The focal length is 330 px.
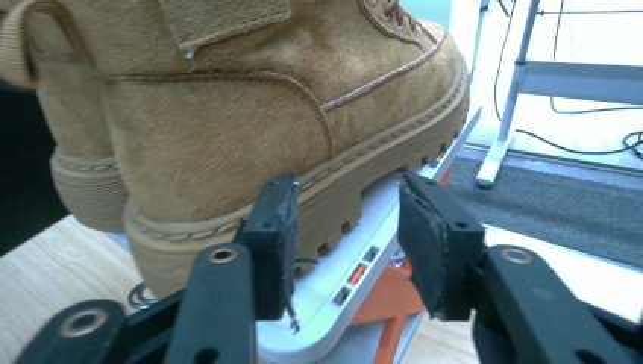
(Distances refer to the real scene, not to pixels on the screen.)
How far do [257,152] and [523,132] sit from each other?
1.820 meters

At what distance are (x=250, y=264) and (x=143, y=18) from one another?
90 millimetres

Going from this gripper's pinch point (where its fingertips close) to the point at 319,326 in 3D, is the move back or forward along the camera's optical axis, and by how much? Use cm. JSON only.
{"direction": "forward", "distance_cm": 2.0}

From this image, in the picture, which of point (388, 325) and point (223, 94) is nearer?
point (223, 94)

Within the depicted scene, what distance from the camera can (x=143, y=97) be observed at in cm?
11.4

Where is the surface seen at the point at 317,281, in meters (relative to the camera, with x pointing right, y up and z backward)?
(-0.001, -0.046, -0.151)

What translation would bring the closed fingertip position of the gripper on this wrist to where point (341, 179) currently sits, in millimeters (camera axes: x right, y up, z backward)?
(1, 7, -45)

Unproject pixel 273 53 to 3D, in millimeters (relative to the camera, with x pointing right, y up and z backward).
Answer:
(-18, 49, -126)

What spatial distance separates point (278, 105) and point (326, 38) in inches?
1.59

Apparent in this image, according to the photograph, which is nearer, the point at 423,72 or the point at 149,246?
the point at 149,246

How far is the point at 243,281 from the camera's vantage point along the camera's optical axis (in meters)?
0.061

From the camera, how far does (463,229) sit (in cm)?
7.1

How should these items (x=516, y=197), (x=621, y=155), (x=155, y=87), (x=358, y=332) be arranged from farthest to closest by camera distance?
(x=621, y=155) → (x=516, y=197) → (x=358, y=332) → (x=155, y=87)

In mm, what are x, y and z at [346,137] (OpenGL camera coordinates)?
(12, 21, -156)

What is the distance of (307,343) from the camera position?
128 millimetres

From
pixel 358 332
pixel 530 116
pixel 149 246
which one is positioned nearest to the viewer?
pixel 149 246

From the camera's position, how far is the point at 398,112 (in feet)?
0.593

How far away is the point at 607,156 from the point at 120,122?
5.983ft

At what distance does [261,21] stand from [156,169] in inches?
2.64

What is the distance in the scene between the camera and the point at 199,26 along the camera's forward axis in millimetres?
109

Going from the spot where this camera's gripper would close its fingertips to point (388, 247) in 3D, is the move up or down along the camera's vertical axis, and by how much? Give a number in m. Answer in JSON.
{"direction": "down", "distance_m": 0.027}

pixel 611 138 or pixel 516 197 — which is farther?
pixel 611 138

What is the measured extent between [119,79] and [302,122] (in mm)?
68

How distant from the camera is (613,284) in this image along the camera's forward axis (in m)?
0.309

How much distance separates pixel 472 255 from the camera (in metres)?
0.073

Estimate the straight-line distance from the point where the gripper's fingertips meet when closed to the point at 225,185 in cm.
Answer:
5.0

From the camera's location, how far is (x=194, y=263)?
65 millimetres
